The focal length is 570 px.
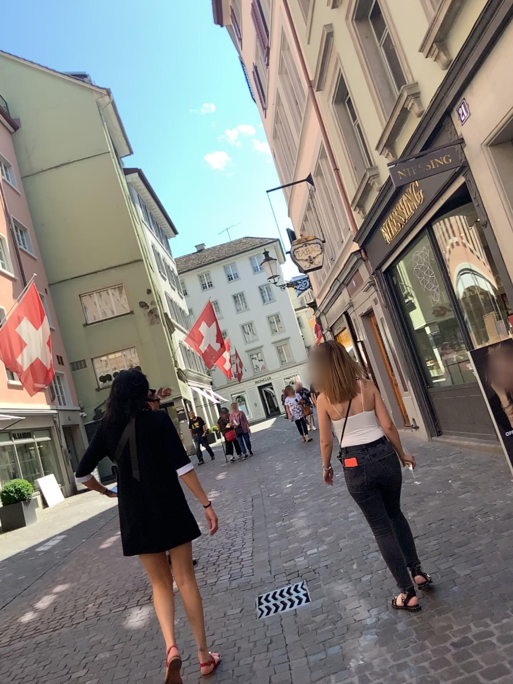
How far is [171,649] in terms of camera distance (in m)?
3.01

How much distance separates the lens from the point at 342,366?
3.36m

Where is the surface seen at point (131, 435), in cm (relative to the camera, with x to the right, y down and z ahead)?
(-69, 52, 312)

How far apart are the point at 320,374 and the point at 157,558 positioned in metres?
1.37

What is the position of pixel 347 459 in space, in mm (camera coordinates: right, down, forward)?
(505, 672, 3207)

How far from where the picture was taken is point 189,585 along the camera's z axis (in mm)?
3152

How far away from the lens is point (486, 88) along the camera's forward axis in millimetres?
4555

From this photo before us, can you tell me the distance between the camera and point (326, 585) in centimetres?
389

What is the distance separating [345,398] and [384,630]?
4.07ft

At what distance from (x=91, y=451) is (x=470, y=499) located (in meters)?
3.22

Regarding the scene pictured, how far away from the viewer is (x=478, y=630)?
2680mm

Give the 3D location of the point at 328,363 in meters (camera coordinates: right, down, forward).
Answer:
(0.42, 0.14, 3.37)

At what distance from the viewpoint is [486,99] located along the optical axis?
454cm

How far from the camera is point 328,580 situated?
3980 mm

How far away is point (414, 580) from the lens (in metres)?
3.17
